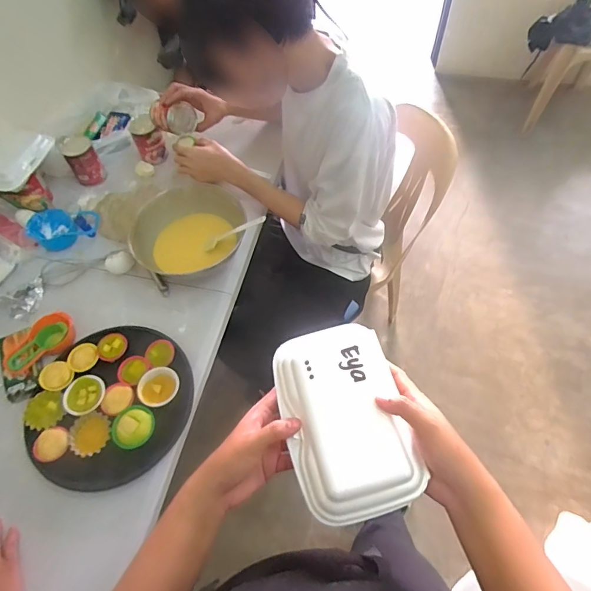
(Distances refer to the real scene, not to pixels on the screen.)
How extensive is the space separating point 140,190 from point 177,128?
16.5cm

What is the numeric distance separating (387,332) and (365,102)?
91.7 cm

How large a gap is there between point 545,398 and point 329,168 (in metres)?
1.048

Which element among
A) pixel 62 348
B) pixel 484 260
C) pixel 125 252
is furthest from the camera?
pixel 484 260

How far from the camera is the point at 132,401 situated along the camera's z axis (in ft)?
2.390

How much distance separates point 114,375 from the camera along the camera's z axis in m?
0.754

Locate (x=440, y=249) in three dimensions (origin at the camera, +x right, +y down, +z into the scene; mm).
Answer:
(547, -173, 1584)

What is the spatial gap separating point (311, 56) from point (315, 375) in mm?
580

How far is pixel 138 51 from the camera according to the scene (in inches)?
47.34

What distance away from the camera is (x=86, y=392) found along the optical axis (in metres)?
0.737

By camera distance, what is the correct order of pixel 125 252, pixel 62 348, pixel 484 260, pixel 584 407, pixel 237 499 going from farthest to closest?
pixel 484 260, pixel 584 407, pixel 125 252, pixel 62 348, pixel 237 499

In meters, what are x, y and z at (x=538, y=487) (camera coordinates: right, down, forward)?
(0.690, 0.544, 1.186)

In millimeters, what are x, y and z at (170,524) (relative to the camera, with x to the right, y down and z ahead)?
(-115, 211, 386)

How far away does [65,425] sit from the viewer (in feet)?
2.335

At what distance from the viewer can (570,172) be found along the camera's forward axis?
1.687 metres

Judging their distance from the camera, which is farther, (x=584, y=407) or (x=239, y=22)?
(x=584, y=407)

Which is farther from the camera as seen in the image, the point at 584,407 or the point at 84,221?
the point at 584,407

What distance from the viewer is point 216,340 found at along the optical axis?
810mm

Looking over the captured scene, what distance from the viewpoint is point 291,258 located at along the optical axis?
113.2 cm

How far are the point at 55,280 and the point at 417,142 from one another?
91.4 cm

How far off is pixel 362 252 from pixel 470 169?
1025 mm

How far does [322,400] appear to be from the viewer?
412 mm

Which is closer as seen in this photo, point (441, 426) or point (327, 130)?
point (441, 426)
